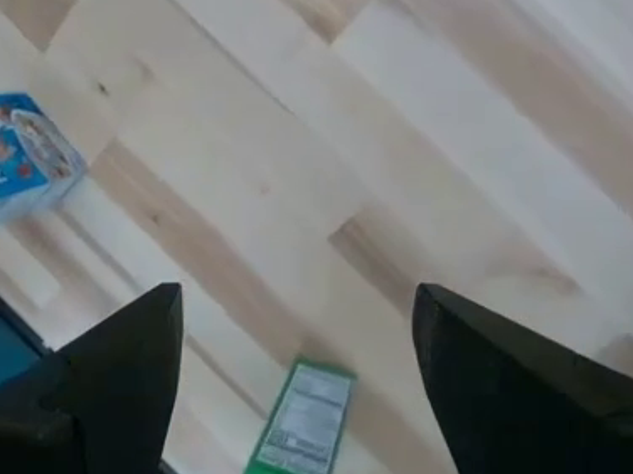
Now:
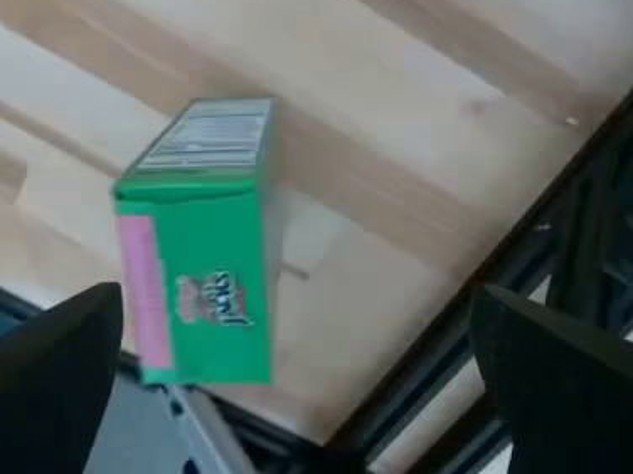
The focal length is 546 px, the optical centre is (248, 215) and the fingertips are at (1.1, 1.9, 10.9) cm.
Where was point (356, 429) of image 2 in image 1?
out of view
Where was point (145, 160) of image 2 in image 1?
[262, 450]
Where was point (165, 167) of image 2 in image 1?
[273, 464]
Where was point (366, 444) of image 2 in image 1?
out of view
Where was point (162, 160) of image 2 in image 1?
[271, 454]
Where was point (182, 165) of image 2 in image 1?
[283, 466]
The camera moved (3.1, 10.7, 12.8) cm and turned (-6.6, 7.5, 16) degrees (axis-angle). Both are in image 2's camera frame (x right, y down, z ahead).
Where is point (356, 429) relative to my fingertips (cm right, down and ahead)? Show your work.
Same point in image 1: out of view, so can't triangulate
Depth ≈ 33.4 cm
Right of the camera = (x - centre x) · depth / focal length = (356 - 248) · 33.4 / 546 = 6.6 cm
Down from the camera = (y - centre y) · depth / focal length = (429 - 215) · 33.4 / 546 = 13.1 cm
From the fingertips = (right, down, depth) - fingertips = (6.6, 13.1, 33.4) - (1.1, 1.9, 10.9) = (5.5, 11.2, 22.5) cm
Would the fingertips close on that exact spot? no
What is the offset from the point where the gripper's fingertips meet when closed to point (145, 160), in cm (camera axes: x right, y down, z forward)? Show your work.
Same point in image 1: (262, 450)
Lens distortion: small
With the camera's turn undone = (262, 450) rotated by (6.6, -7.5, -16) degrees = (245, 376)
Parallax in y = 376 - 160 = 216 px
Pixels from centre = 376 - 215 = 161 px
Depth = (focal length · move down - pixels from centre · move ahead) / parallax = (546 · 10.7 - 161 · 12.8) / 216 = (5842.2 - 2060.8) / 216 = 3781.4 / 216 = 17.5 cm
Right of the camera = (x - centre x) · depth / focal length = (145 - 248) · 17.5 / 546 = -3.3 cm
Down from the camera = (y - centre y) · depth / focal length = (160 - 215) · 17.5 / 546 = -1.8 cm
From the fingertips = (right, down, depth) - fingertips = (-3.3, -1.8, 17.5) - (1.1, 1.9, 10.9) = (-4.4, -3.7, 6.6) cm
Would the fingertips close on that exact spot? no
